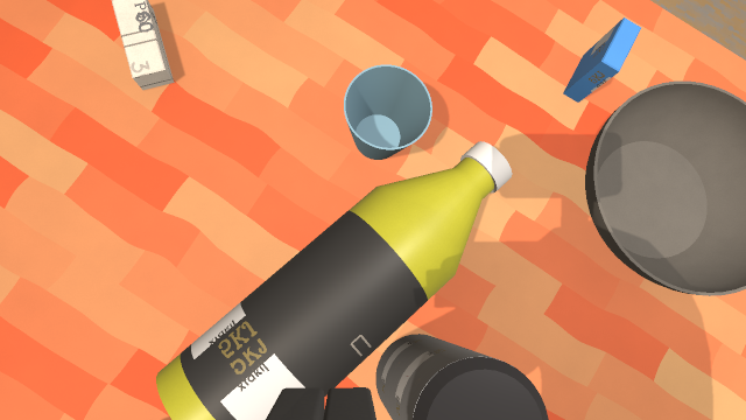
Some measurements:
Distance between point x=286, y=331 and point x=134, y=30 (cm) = 21 centimetres
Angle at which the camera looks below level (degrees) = 79 degrees
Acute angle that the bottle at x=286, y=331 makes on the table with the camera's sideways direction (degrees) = 42 degrees
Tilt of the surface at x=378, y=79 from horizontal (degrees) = 80 degrees
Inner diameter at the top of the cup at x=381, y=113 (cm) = 5 centimetres
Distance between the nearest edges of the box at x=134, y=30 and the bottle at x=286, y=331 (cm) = 14 centimetres
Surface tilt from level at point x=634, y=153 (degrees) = 0 degrees
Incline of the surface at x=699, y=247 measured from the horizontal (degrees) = 47 degrees
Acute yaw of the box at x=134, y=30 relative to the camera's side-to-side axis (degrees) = 72 degrees
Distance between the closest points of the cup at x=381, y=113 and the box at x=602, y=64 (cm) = 11 centimetres
